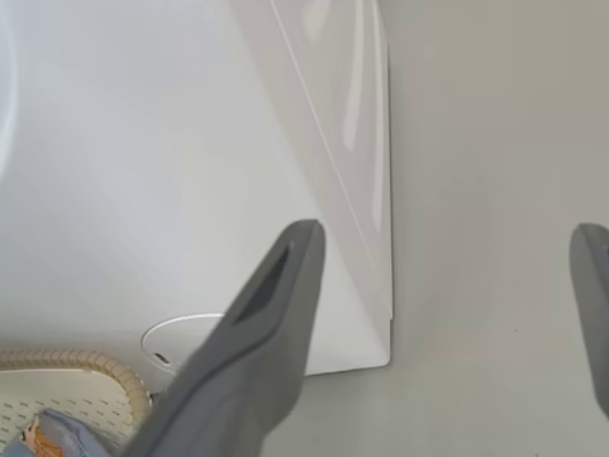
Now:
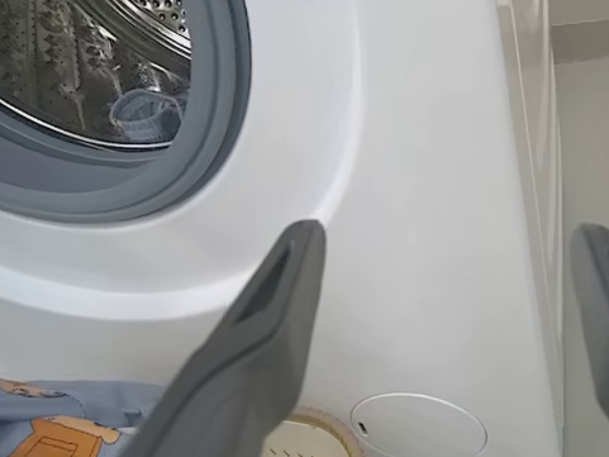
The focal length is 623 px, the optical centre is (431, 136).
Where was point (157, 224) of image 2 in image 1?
out of view
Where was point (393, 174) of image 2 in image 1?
[75, 56]
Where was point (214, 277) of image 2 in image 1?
out of view
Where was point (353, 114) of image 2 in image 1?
out of view
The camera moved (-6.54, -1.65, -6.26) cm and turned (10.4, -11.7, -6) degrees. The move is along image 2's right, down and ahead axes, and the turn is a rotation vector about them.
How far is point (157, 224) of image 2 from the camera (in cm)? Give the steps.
Same point in image 1: out of view, so can't triangulate
Depth ≈ 41.1 cm
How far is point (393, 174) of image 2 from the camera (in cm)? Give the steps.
Same point in image 1: (75, 56)
Lens distortion: small
With the camera's turn undone = (75, 56) rotated by (-10.4, 11.7, 6) degrees = (234, 145)
Shift in x = 234 − 393 = -159 px
Pixels from centre = 234 − 431 = -197 px
Depth = (focal length × move right − pixels from centre × move ahead) ÷ shift = (623 × (-6.54) − (-197) × (-6.26)) ÷ (-159) = (-4074.42 − 1233.22) ÷ (-159) = -5307.64 ÷ (-159) = 33.4 cm
